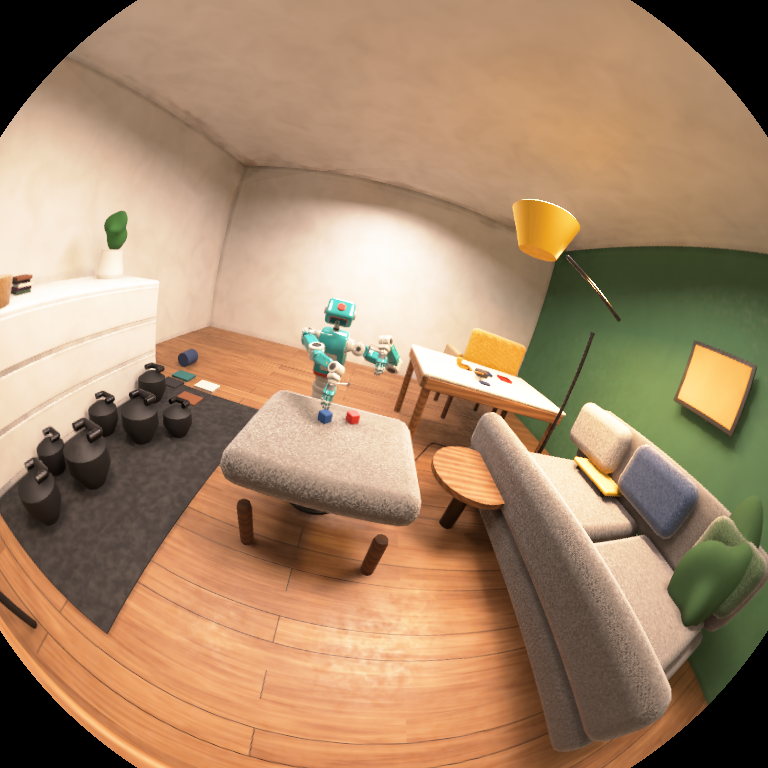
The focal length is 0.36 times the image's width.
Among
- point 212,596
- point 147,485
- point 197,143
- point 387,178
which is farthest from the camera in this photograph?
point 387,178

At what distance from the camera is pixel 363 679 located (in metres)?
0.597

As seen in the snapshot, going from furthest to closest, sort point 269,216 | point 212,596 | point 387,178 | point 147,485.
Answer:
point 269,216, point 387,178, point 147,485, point 212,596

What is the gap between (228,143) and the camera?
2.159 m

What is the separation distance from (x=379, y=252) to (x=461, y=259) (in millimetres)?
1191

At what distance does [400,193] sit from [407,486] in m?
3.865

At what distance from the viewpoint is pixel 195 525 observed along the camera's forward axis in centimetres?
100.7

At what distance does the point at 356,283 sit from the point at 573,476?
3.493 meters

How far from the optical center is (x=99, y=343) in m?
1.120

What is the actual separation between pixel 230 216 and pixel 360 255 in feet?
7.407

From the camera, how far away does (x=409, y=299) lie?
382.8 centimetres

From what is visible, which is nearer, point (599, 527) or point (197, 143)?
point (599, 527)

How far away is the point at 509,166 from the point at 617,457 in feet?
8.540

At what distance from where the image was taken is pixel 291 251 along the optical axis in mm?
3558

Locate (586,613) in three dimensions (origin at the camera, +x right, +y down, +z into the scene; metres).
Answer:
(0.648, 0.734, 0.483)

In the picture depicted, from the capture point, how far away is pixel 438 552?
133.0 cm

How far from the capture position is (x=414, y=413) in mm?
2017

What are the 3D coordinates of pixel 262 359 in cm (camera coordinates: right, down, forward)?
(-153.7, -31.0, 324.2)

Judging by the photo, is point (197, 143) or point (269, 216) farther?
point (269, 216)

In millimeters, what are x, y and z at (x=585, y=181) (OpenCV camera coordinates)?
(1704, -1712, 1424)

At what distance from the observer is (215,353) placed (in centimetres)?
297.5

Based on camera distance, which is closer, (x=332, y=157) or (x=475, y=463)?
(x=475, y=463)

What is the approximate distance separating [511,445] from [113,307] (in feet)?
8.853
